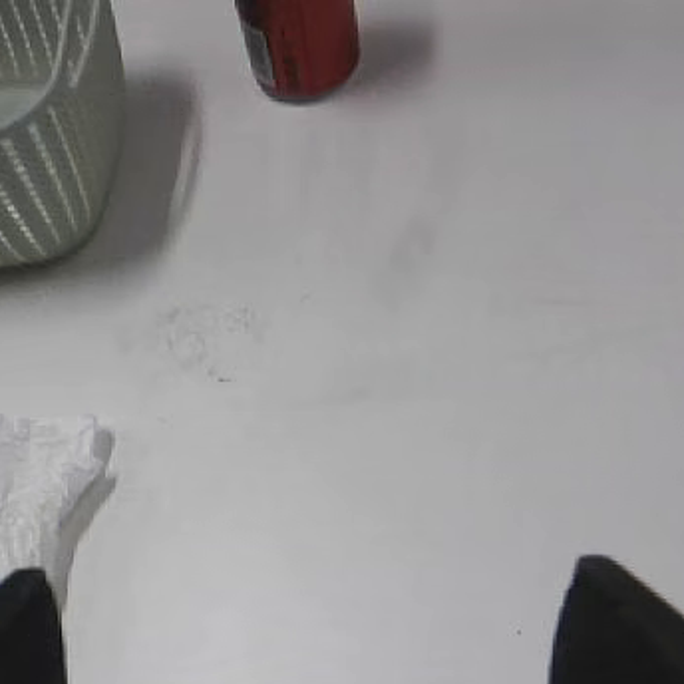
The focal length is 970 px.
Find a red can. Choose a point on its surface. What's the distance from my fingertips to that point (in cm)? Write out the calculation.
Where the fingertips would meet: at (311, 645), depth ≈ 12.1 cm
Red can: at (301, 40), depth ≈ 45.1 cm
Ahead = object depth − fingertip depth = 45.1 − 12.1 = 33.0 cm
Right of the fingertips ≈ -0.8 cm
Down from the fingertips ≈ -21.0 cm
Total distance = √(ahead² + right² + down²) = √(33.0² + (-0.8)² + (-21.0)²) = 39.1 cm
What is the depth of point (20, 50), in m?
0.497
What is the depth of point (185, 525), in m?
0.371
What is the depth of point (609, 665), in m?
0.103
